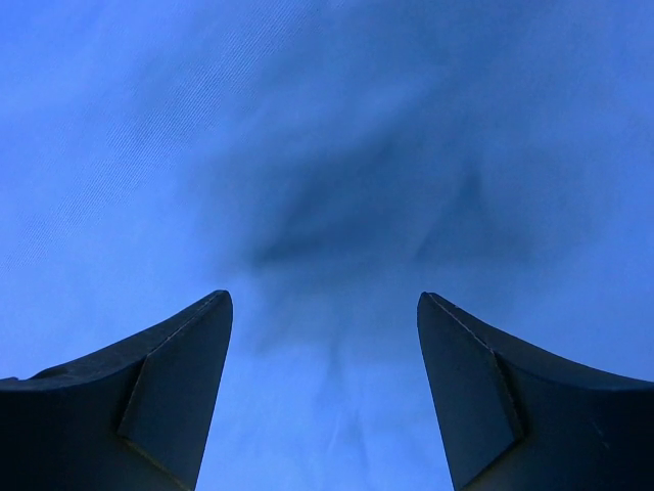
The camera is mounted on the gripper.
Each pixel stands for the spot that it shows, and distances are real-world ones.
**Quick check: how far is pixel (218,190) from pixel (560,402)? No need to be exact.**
0.13 meters

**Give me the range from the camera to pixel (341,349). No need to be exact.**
0.19 meters

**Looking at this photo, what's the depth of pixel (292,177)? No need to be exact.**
0.15 meters

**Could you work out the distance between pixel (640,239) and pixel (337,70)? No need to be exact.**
0.14 meters

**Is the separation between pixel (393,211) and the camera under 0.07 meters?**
No

